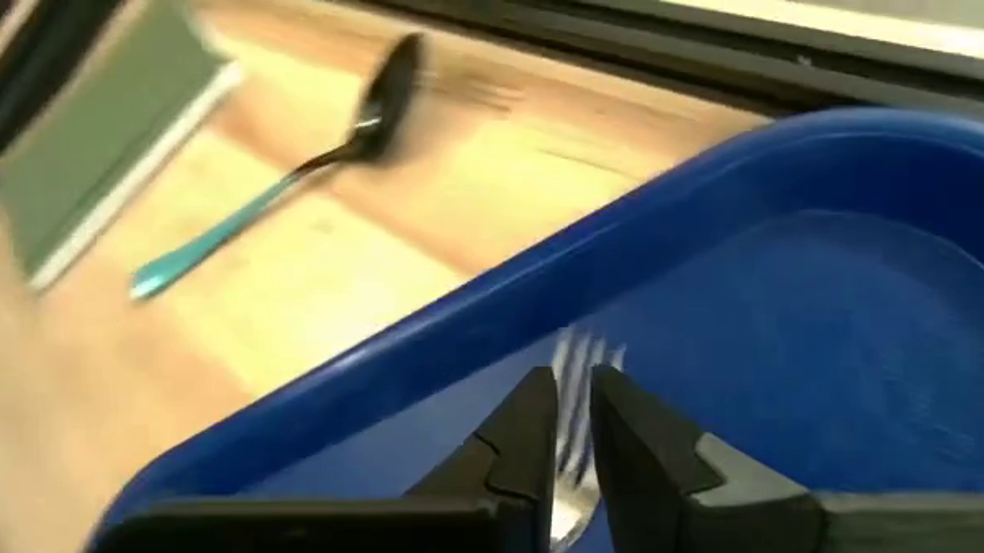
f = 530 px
The side of the image the fork at pixel 583,352 must move toward to reach the teal-handled spoon at pixel 390,90 is the left.
Toward the teal-handled spoon at pixel 390,90, the fork at pixel 583,352 must move in the image in this vertical direction: up.
